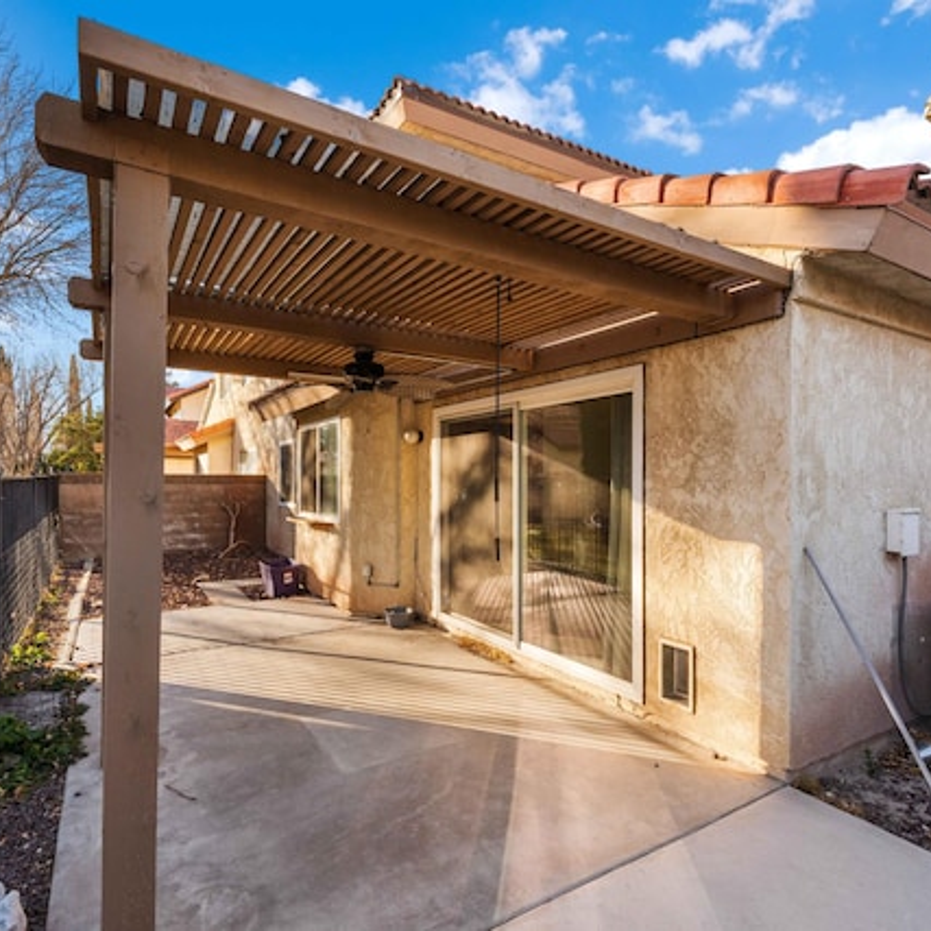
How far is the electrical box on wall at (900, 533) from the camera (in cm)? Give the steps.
Edges: (902, 508), (902, 557)
Physical span ≈ 32.6 cm
Apparent span = 557 - 508 = 49 px
Focal length ≈ 630 px
Depth = focal length * physical span / apparent span = 630 * 32.6 / 49 = 419.1 cm
